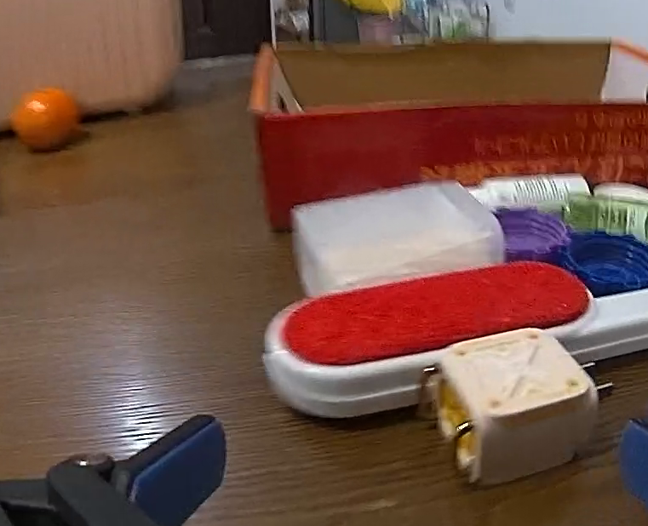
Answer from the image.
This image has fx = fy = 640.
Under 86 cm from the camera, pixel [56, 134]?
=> Yep
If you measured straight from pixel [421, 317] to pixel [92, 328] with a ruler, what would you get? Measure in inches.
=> Roughly 6.3 in in a straight line.
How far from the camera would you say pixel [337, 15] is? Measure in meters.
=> Approximately 3.007 m.
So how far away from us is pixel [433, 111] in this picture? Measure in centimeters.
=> It's 33.8 cm away.
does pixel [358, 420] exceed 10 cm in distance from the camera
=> Yep
